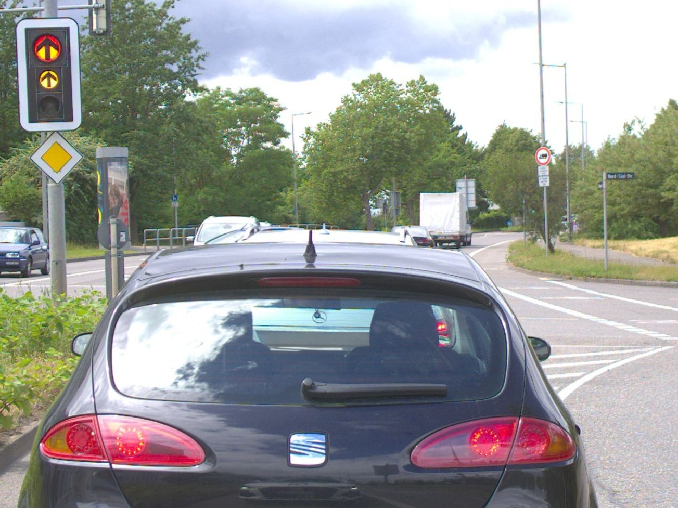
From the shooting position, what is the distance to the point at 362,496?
4747 mm

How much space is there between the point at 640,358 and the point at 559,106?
46.6 m

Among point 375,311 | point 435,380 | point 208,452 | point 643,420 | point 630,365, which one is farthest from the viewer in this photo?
point 630,365

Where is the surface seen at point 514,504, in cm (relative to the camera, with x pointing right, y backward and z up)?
(47, -482, -67)

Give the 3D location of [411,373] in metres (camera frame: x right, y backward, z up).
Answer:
(0.22, -5.44, -0.36)

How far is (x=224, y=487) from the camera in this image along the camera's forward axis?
16.1 feet

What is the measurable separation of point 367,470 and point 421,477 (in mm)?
153

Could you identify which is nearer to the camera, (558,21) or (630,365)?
(630,365)

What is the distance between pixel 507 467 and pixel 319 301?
750 mm

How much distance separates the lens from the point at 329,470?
187 inches

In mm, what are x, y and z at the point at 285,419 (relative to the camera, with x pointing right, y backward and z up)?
(-147, -4939, -455)

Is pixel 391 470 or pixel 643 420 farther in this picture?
pixel 643 420

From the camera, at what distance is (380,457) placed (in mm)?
4788

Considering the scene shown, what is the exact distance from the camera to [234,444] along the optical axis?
4.79m

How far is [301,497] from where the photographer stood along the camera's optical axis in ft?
15.6

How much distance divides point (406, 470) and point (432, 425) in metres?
0.19

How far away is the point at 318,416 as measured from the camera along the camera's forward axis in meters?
5.02

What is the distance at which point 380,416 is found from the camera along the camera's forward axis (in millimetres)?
4847

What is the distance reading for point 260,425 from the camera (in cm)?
484

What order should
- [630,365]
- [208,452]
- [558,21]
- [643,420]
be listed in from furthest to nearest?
1. [558,21]
2. [630,365]
3. [643,420]
4. [208,452]

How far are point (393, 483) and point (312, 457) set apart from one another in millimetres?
242

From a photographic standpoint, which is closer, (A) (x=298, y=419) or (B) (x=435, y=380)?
(A) (x=298, y=419)

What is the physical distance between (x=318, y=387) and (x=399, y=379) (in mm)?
252
